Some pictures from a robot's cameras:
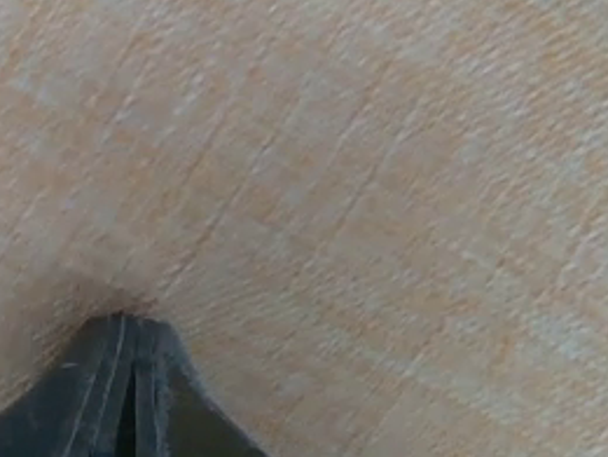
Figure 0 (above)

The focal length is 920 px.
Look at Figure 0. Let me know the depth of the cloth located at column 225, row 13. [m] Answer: Close to 0.141m.
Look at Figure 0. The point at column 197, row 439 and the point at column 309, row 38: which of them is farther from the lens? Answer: The point at column 309, row 38 is more distant.
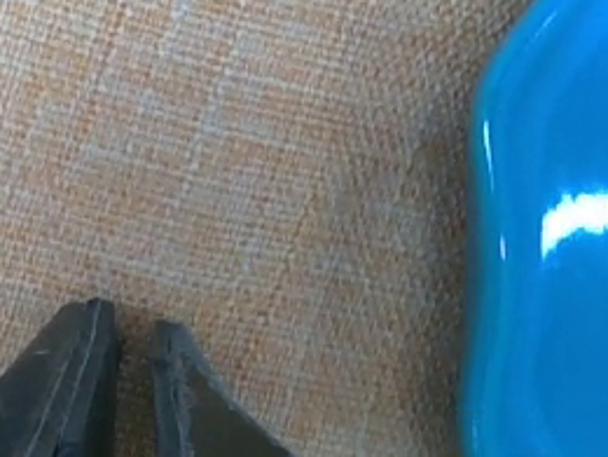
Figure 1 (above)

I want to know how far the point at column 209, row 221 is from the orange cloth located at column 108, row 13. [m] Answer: Somewhere around 0.037m.
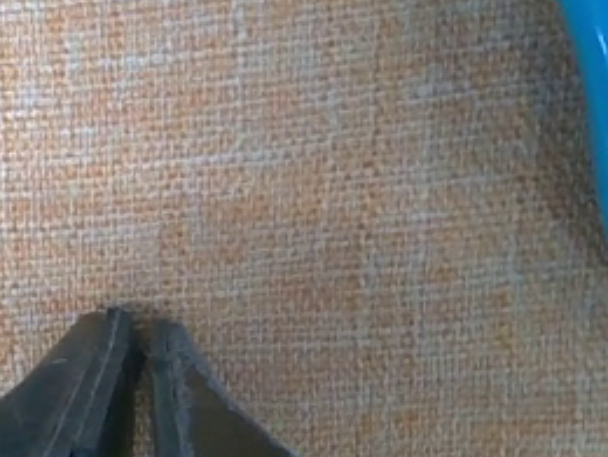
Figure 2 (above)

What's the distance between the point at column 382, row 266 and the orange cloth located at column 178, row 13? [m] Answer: My estimate is 0.048m.
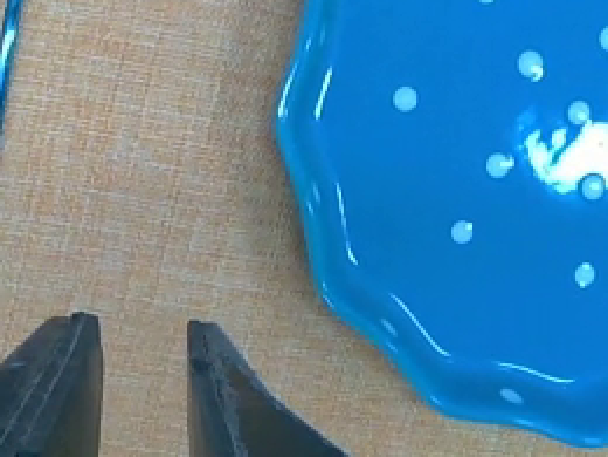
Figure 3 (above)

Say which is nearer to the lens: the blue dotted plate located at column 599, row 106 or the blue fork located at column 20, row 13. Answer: Should be the blue fork.
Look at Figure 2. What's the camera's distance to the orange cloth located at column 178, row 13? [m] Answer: Close to 0.131m.
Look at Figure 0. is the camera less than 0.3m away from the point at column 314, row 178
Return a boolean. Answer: true
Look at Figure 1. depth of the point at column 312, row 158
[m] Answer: Maybe 0.149m.
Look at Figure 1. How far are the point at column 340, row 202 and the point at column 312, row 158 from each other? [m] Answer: I get 0.009m.
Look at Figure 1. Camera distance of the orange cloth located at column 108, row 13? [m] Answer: Around 0.141m.
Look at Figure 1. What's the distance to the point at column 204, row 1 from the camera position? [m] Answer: It's about 0.144m away.
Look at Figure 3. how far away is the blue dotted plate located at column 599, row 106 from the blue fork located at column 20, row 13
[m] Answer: Estimated: 0.183m.
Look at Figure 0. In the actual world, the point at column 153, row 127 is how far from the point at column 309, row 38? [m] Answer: Approximately 0.028m.
